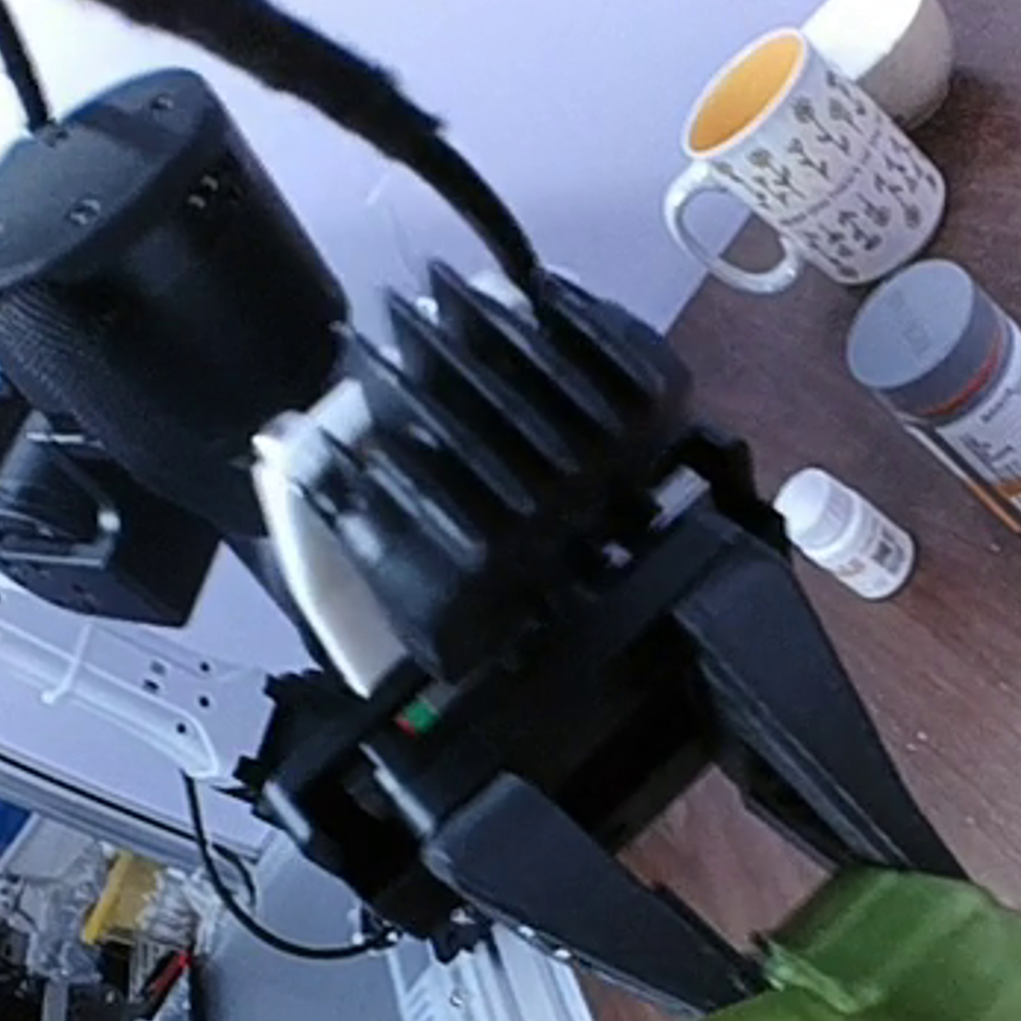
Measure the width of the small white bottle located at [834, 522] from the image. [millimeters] 32 mm
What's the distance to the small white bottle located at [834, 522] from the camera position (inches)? 14.9 in
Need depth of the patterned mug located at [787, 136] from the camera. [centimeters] 43.0 cm
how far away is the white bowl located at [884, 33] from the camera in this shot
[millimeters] 496 mm
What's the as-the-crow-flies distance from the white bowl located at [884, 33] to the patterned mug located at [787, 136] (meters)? 0.152 m
